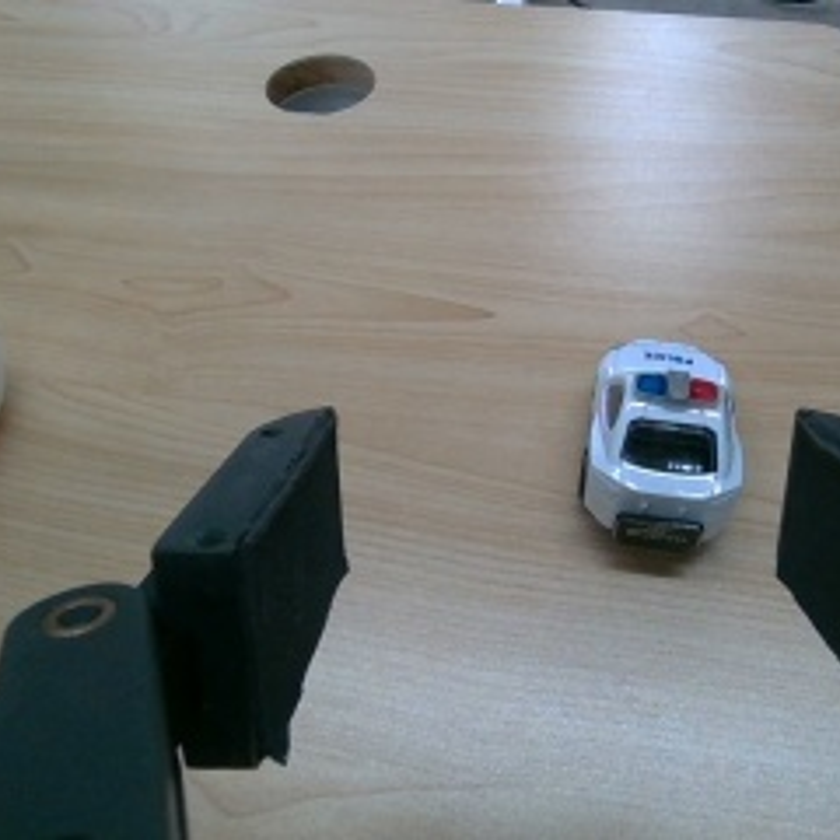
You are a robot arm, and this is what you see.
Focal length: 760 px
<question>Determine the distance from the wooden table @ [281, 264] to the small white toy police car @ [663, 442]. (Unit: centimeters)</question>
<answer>15.9</answer>
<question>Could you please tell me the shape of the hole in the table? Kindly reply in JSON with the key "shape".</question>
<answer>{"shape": "round"}</answer>
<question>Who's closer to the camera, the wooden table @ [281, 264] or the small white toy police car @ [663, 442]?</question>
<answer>small white toy police car</answer>
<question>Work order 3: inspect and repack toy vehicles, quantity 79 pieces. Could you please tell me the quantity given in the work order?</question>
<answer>The work order gives a quantity of 79 pieces.</answer>
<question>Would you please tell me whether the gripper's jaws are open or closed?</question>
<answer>Open</answer>
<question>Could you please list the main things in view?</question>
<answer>Toy police car, wooden table with a hole, black gripper jaws</answer>
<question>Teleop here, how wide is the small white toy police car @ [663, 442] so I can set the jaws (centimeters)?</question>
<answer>3.8</answer>
